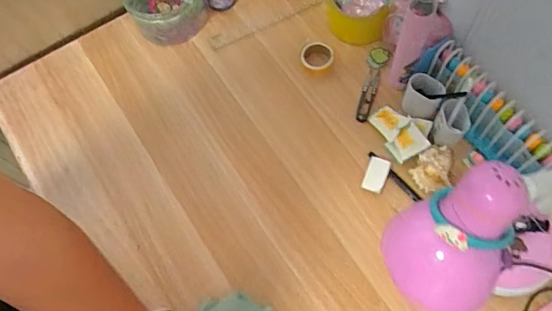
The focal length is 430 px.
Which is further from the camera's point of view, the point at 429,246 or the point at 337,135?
the point at 337,135

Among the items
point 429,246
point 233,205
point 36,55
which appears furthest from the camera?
point 36,55

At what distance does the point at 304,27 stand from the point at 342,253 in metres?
0.372

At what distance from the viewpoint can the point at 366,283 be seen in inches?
21.64

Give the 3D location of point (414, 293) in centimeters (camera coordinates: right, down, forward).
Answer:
(12.5, 12.5, 37.7)

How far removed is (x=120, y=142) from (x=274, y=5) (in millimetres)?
335

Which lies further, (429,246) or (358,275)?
(358,275)

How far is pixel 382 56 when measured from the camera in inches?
26.43

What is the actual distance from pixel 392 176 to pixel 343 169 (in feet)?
0.230

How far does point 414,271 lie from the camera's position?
0.378 meters

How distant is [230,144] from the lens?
64.5 cm

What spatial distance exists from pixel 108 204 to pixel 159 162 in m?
0.089

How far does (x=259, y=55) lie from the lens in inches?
27.56

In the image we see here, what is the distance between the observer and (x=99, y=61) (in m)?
0.724

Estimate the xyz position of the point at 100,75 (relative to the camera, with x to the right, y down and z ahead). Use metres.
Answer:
(-0.273, -0.125, 0.715)

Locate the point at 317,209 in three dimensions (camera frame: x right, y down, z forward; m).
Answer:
(0.058, 0.076, 0.598)

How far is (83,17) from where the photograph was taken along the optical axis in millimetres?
717

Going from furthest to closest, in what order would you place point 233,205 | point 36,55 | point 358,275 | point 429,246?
point 36,55 > point 233,205 > point 358,275 > point 429,246

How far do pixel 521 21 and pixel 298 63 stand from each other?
0.315 metres

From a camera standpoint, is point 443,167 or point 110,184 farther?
point 110,184

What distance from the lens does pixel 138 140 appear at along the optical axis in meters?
0.656

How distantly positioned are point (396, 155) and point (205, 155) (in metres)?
0.274

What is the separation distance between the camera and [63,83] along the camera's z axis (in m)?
0.712
